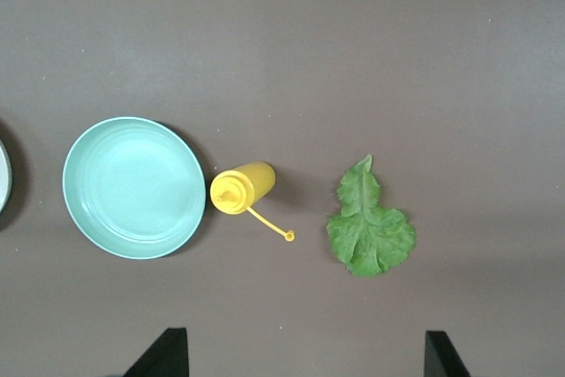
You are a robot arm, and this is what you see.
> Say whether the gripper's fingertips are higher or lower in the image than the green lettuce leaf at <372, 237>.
Lower
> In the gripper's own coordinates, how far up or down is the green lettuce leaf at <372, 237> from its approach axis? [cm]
Down by 5 cm
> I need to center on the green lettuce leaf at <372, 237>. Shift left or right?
Right
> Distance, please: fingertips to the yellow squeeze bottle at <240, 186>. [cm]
28 cm
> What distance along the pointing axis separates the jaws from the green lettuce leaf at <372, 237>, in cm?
40 cm
